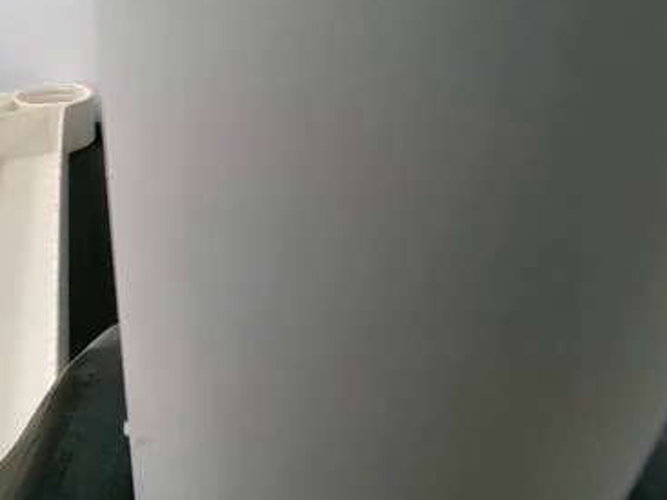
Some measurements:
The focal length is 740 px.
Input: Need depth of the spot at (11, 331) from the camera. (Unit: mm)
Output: 245
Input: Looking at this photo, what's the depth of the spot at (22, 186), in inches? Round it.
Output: 14
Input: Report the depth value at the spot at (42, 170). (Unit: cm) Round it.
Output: 39
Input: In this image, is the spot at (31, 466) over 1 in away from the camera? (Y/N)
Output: Y
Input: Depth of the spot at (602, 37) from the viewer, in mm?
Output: 43
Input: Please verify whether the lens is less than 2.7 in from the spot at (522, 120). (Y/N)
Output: Y
